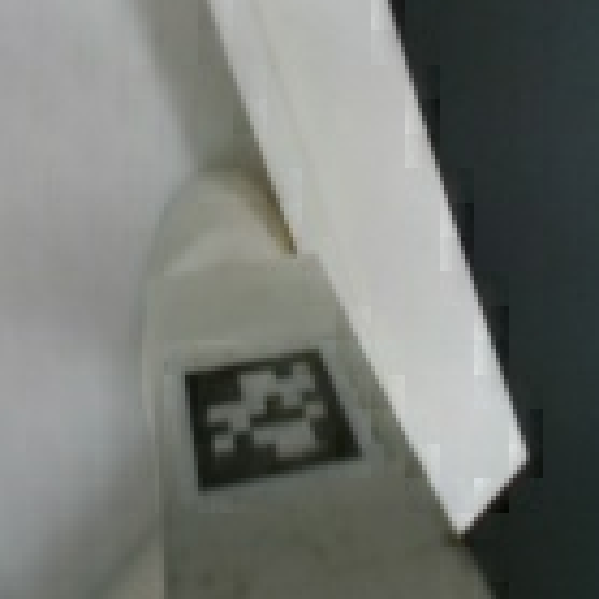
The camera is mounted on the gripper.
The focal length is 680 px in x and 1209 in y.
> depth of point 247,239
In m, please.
Approx. 0.131 meters
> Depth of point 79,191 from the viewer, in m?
Approx. 0.149 meters
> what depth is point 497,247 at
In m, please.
Approx. 0.166 meters
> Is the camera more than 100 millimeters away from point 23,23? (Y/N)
Y
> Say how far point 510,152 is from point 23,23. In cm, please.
Approx. 11.0 centimeters
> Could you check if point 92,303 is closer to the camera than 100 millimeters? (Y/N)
N
